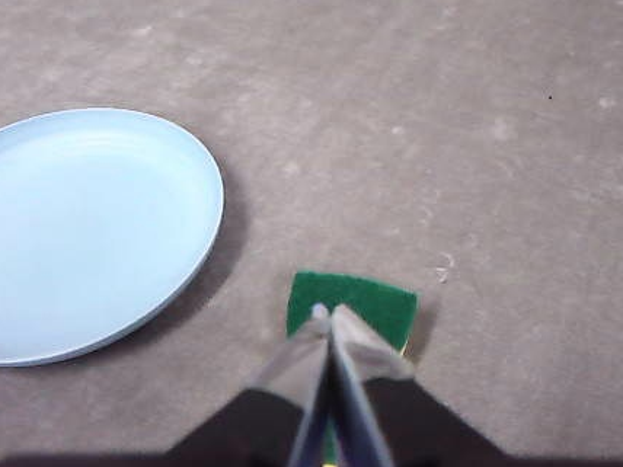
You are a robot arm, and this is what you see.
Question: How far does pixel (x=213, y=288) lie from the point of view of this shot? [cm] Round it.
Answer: approximately 39 cm

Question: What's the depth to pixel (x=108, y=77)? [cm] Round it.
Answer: approximately 53 cm

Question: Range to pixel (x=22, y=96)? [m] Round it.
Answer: approximately 0.52 m

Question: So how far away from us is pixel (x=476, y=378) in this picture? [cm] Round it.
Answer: approximately 35 cm

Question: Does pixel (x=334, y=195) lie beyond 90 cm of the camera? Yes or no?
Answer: no

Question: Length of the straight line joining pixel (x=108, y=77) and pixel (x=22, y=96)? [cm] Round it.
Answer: approximately 7 cm

